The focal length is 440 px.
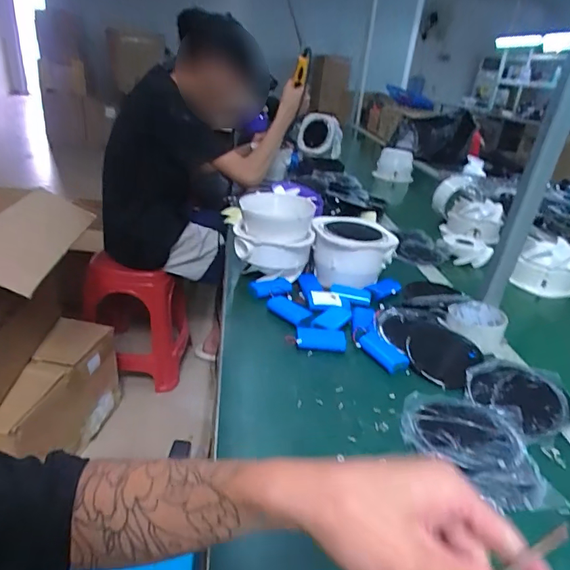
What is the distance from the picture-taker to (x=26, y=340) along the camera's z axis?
1.182 m

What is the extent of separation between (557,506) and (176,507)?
0.365 meters

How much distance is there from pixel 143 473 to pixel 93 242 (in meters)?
1.803

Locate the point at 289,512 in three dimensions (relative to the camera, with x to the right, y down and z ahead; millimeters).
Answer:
(2, 126, 244)

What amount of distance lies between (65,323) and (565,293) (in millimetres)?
1361

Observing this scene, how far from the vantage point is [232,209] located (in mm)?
1195

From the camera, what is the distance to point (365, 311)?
71.3 cm

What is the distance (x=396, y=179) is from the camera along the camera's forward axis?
1923mm

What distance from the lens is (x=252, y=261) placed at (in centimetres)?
76.9

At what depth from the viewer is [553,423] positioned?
1.701 ft

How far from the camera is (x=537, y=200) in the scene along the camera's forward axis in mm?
661

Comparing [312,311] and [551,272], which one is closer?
[312,311]

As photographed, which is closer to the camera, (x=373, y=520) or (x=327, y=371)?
(x=373, y=520)

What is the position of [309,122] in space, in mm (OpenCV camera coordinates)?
(106, -717, 1969)

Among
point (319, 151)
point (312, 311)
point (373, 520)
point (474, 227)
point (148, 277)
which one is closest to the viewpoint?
point (373, 520)

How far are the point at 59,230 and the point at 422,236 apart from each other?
3.362 feet

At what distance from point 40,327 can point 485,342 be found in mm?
1123

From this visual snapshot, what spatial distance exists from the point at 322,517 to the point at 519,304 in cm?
86.7

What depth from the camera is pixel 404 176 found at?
192.1 cm

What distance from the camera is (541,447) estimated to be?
49.7 cm

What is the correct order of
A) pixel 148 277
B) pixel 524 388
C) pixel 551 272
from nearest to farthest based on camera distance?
pixel 524 388 < pixel 551 272 < pixel 148 277

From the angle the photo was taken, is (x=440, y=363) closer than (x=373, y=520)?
No

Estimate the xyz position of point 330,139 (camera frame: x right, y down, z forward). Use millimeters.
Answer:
(197, -637, 1961)
